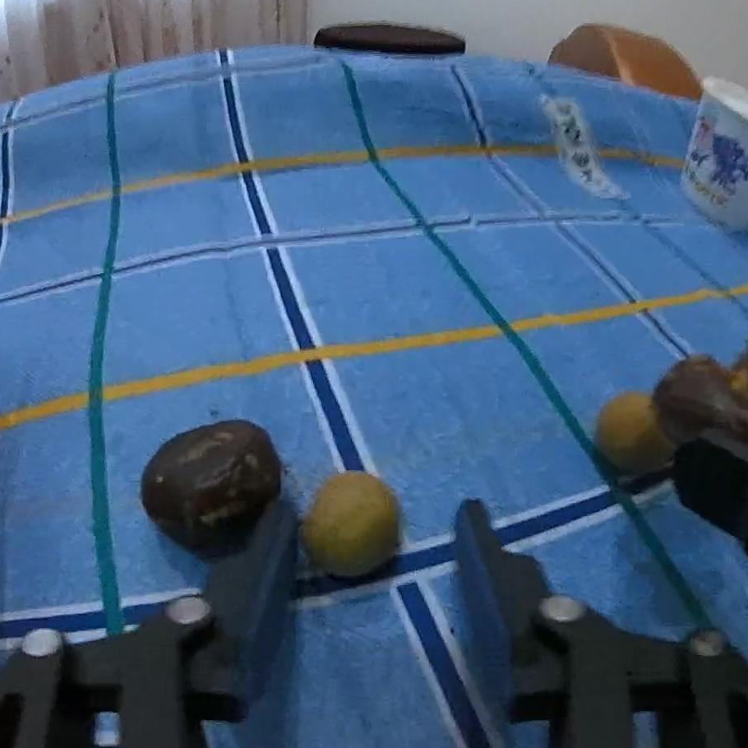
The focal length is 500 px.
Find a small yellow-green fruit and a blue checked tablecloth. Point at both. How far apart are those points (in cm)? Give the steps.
Small yellow-green fruit: at (351, 523), depth ≈ 11.2 cm
Blue checked tablecloth: at (390, 287), depth ≈ 20.5 cm
Difference in the image plane ≈ 7.3 cm
Depth difference = 20.5 − 11.2 = 9.3 cm
Total distance = √(difference in the image plane² + depth difference²) = √(7.3² + 9.3²) = 11.8 cm
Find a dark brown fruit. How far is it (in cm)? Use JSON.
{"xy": [211, 484], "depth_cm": 11.5}
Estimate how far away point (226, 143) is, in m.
0.265
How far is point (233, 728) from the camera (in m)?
0.095
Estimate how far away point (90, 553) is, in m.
0.120
